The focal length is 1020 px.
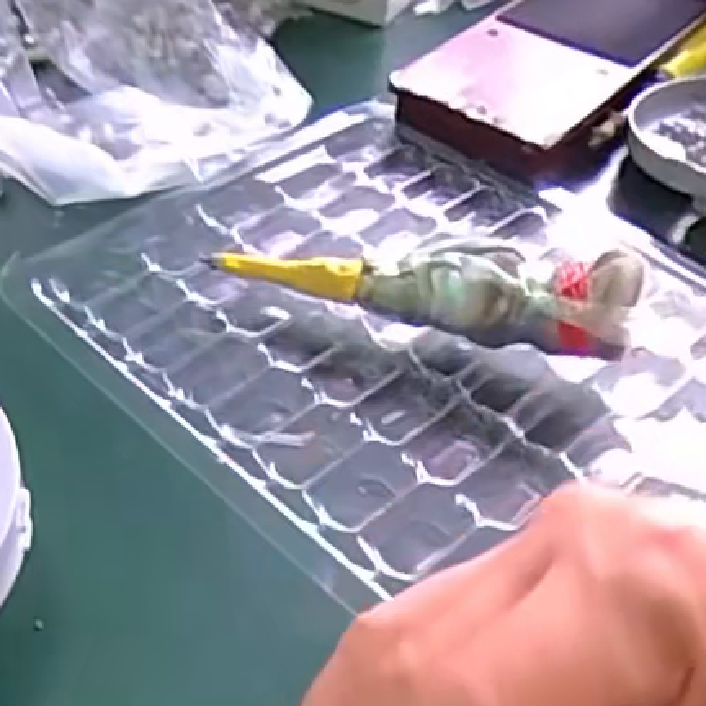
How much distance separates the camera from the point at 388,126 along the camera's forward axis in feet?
1.541

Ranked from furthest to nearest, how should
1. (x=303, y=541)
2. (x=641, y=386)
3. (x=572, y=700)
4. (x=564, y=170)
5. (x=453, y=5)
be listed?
(x=453, y=5) → (x=564, y=170) → (x=641, y=386) → (x=303, y=541) → (x=572, y=700)

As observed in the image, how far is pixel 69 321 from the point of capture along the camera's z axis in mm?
356

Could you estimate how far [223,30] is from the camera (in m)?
0.494

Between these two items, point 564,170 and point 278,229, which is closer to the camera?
point 278,229

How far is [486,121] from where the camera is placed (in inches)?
17.61

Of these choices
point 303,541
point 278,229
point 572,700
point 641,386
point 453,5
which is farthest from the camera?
point 453,5

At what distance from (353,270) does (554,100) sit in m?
0.161

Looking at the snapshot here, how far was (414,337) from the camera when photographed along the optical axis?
0.362 meters

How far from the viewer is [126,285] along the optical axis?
379mm

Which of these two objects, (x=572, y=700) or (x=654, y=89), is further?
(x=654, y=89)

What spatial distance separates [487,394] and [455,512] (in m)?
0.055

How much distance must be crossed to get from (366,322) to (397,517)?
0.082 metres

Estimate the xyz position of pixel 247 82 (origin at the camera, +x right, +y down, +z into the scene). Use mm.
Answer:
(-49, -127, 471)

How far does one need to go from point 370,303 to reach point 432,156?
4.52 inches

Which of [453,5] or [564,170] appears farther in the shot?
[453,5]

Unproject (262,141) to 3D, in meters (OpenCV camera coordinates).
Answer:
(-0.040, -0.094, 0.445)

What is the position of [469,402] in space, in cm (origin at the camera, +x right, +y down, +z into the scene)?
(3.9, 1.7, 34.4)

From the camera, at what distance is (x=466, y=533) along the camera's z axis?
30.6 centimetres

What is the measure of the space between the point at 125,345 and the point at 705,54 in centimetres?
35.4

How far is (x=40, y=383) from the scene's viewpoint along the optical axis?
1.117ft

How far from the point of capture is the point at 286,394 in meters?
0.343

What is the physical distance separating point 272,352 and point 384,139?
158 mm
